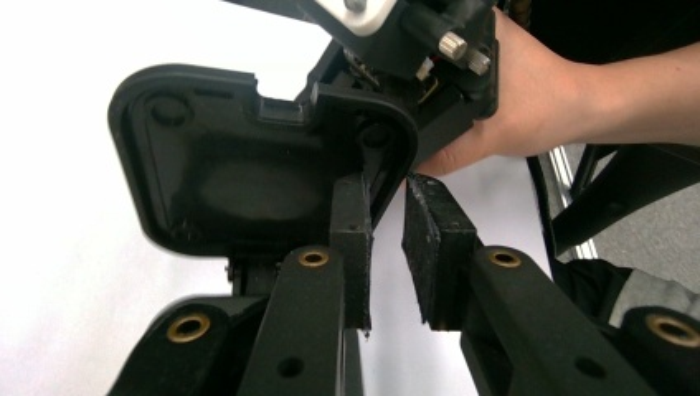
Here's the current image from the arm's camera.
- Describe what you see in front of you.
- A person's hand is holding a black device with an open black plastic lid above a white surface, with black gripper fingers in the foreground.
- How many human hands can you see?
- There is one human hand in view.
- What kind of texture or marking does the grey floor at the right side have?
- A fine speckled texture
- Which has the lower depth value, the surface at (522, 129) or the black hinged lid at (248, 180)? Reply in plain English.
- Between the surface at (522, 129) and the black hinged lid at (248, 180), the one more in the foreground is the black hinged lid at (248, 180).
